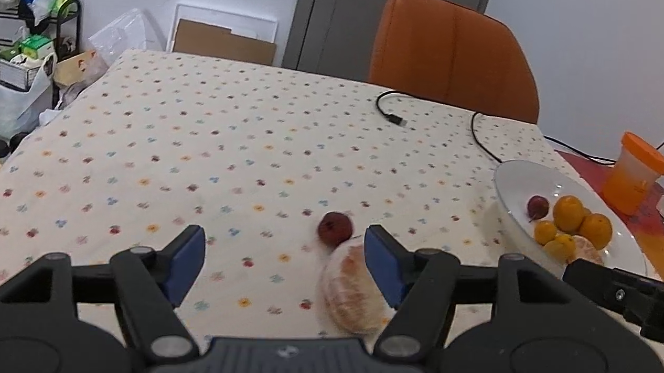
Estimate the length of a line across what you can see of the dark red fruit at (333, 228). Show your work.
Real size ≈ 2.5 cm
Edge pixels: (319, 237), (349, 219)
Size in the image = √((349 - 319)² + (237 - 219)²) = 35 px
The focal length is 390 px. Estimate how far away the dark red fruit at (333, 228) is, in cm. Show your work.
Distance from the camera = focal length · real size / size in the image = 390 · 2.5 / 35 = 27.9 cm
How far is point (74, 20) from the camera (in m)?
1.606
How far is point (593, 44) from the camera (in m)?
0.978
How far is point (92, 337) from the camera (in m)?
0.057
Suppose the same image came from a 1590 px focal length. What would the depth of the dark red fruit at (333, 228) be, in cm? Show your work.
Distance from the camera = focal length · real size / size in the image = 1590 · 2.5 / 35 = 113.6 cm
